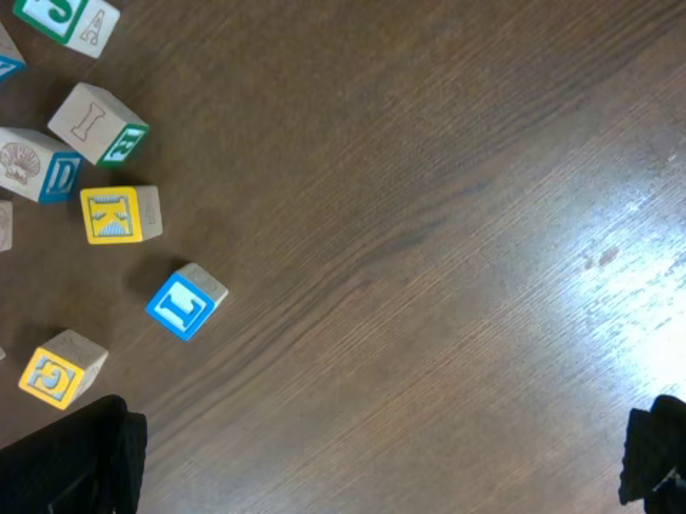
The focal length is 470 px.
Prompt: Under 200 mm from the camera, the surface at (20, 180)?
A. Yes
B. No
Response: B. No

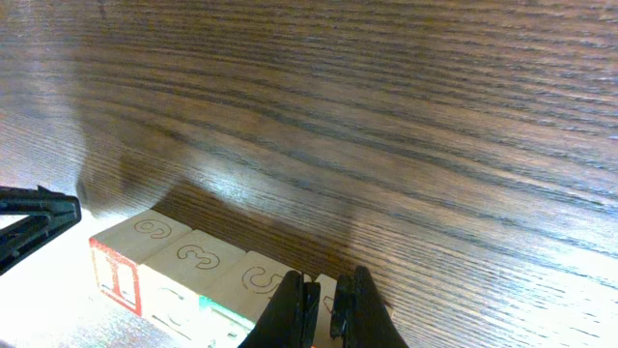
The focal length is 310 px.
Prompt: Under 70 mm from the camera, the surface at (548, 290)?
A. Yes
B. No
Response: B. No

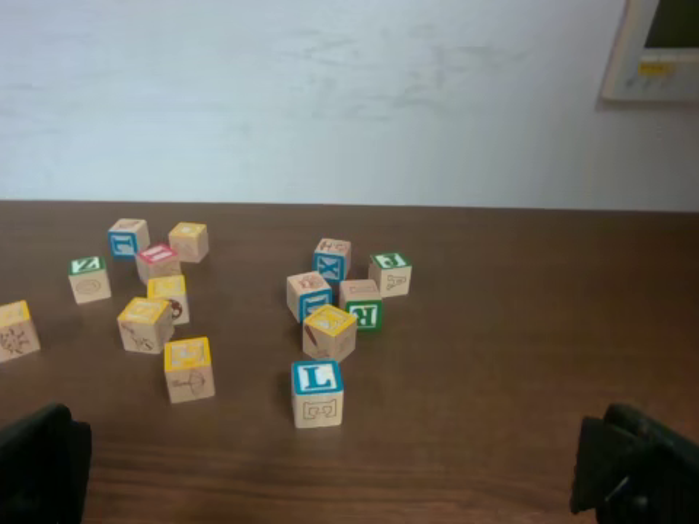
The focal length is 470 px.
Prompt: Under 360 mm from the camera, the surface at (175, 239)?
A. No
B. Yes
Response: A. No

